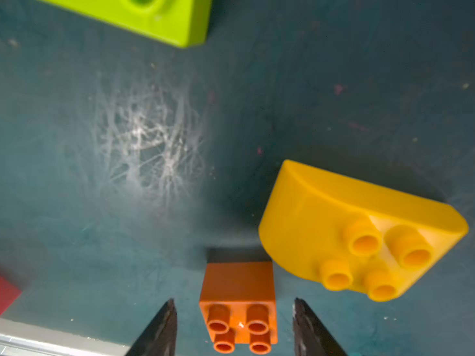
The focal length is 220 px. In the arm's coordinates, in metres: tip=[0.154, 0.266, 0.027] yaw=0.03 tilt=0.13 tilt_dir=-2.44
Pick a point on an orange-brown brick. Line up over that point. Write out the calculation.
Orange-brown brick: at (238, 295)
Going straight down, the gripper lands at: (227, 315)
Offset right in the image ≈ 0.004 m
Offset up in the image ≈ 0.010 m
Image right, in the arm's axes = (cos(yaw), sin(yaw)) = (cos(0.03), sin(0.03)) = (1.000, 0.030)
Image up, in the arm's axes = (-sin(yaw), cos(yaw)) = (-0.030, 1.000)
Move = offset right × image right + offset up × image up = 0.004 × (1.000, 0.030) + 0.010 × (-0.030, 1.000) = (0.004, 0.010) m
New position = tip + move = (0.154, 0.266) + (0.004, 0.010) = (0.158, 0.276) m
Length of the move = √(0.004² + 0.010²) = 0.011 m
Already lined up (within 0.02 m)? 0.011 < 0.02, so yes
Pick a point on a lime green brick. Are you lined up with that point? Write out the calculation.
Lime green brick: at (173, 22)
Going straight down, the gripper lands at: (227, 315)
Offset right in the image ≈ -0.012 m
Offset up in the image ≈ 0.097 m
Image right, in the arm's axes = (cos(yaw), sin(yaw)) = (cos(0.03), sin(0.03)) = (1.000, 0.030)
Image up, in the arm's axes = (-sin(yaw), cos(yaw)) = (-0.030, 1.000)
Move = offset right × image right + offset up × image up = -0.012 × (1.000, 0.030) + 0.097 × (-0.030, 1.000) = (-0.015, 0.097) m
New position = tip + move = (0.154, 0.266) + (-0.015, 0.097) = (0.139, 0.363) m
Length of the move = √((-0.015)² + 0.097²) = 0.098 m
Lined up (within 0.02 m)? 0.098 ≥ 0.02, so no
